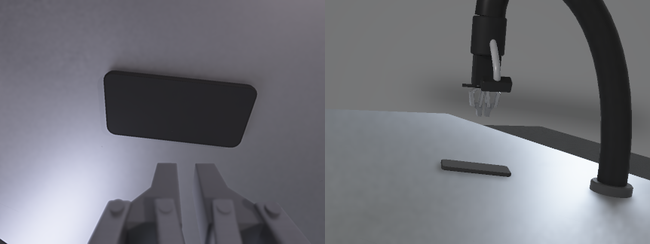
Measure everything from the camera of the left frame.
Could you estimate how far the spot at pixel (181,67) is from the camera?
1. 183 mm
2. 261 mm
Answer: 1.
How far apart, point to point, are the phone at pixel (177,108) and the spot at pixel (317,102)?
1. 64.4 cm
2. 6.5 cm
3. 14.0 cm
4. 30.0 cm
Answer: 3.
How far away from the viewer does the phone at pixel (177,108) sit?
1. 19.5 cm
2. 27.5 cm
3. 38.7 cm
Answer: 1.
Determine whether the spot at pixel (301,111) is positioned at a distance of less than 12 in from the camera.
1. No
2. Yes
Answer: 2.
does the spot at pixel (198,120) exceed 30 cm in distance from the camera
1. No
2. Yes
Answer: 1.
